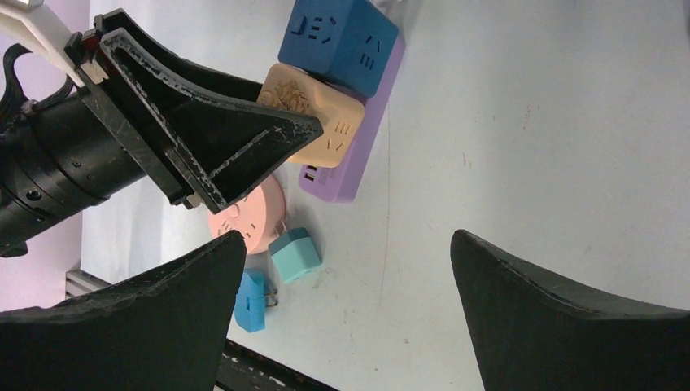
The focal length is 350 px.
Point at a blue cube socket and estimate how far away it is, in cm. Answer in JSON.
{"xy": [341, 34], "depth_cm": 23.6}
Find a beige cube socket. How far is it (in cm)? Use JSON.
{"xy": [293, 91], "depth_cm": 23.3}
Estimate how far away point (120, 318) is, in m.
0.070
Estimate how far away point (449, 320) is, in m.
0.288
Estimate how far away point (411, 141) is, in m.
0.307
